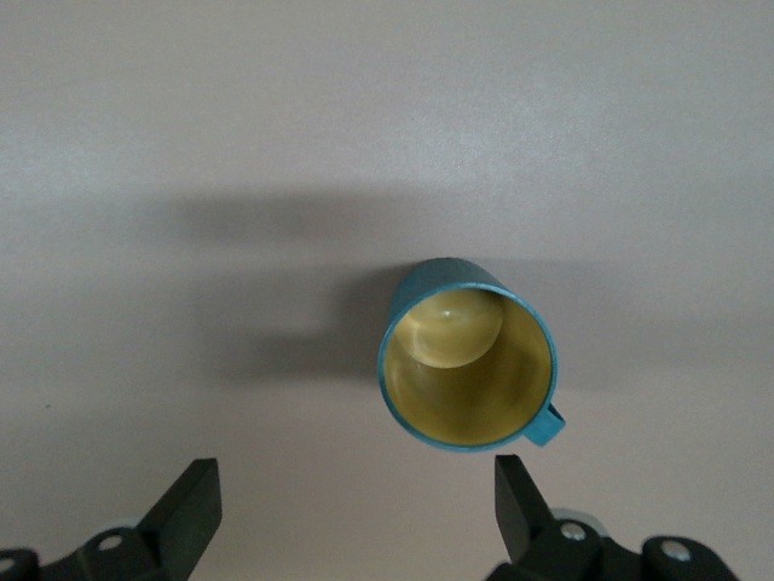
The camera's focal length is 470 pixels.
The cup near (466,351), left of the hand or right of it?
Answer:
Should be right.
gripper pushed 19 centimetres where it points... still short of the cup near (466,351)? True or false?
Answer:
False.
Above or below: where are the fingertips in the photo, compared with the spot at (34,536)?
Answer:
The fingertips appear above the spot at (34,536) in the photo.
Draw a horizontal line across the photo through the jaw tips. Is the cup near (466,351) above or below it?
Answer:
In the photo, the cup near (466,351) is above the jaw tips.
